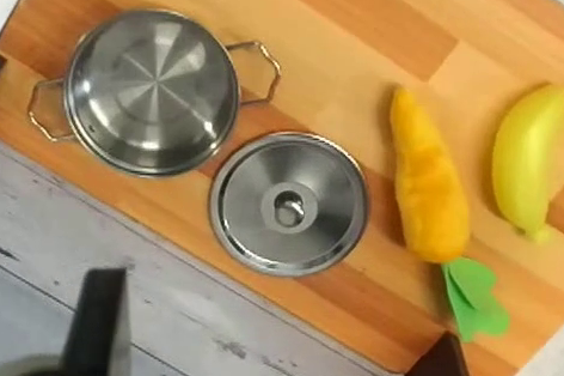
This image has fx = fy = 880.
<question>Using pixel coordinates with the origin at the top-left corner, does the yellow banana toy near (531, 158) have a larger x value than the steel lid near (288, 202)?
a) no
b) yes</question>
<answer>b) yes</answer>
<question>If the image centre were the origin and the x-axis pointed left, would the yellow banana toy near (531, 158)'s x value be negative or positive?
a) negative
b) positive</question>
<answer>a) negative</answer>
